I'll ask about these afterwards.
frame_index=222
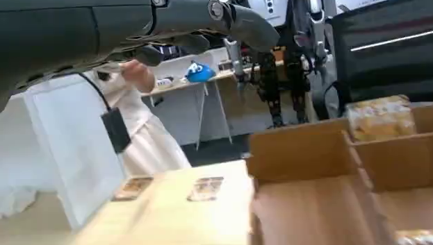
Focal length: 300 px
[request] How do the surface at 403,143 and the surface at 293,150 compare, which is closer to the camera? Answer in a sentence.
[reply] Between the surface at 403,143 and the surface at 293,150, the lens is nearest to the surface at 403,143.
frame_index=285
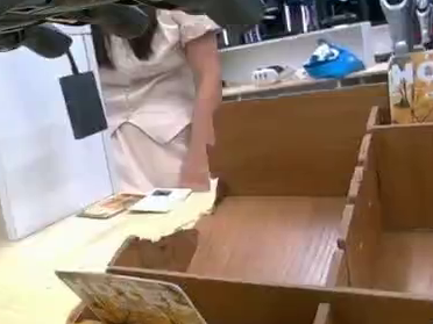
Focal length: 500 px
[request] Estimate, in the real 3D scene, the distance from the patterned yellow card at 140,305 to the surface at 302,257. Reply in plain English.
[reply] Straight-line distance, the patterned yellow card at 140,305 to the surface at 302,257: 4.7 inches.
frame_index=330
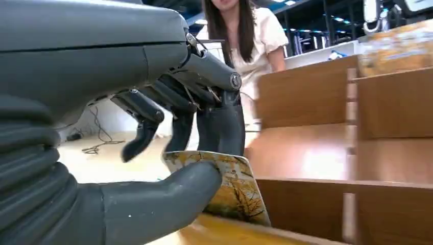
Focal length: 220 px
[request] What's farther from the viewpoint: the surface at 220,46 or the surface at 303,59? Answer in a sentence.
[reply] From the camera's viewpoint, the farther of the surface at 220,46 and the surface at 303,59 is the surface at 303,59.
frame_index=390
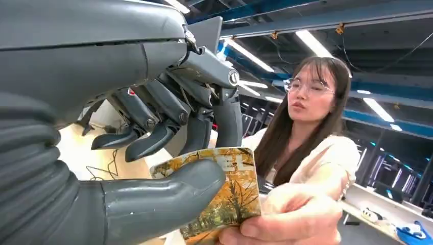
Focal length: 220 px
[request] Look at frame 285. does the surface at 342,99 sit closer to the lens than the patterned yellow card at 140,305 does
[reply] Nope
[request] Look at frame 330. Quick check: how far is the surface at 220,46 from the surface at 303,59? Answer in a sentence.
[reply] distance from the surface at 220,46 to the surface at 303,59 is roughly 81.3 inches
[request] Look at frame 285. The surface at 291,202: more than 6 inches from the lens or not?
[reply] Yep
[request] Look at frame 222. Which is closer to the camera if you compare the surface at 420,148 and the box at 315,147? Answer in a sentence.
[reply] In the comparison between the surface at 420,148 and the box at 315,147, the closer to the camera is the surface at 420,148.
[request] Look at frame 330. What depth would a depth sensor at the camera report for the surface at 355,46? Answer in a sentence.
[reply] Looking through the camera, the surface at 355,46 is about 83.5 inches away.
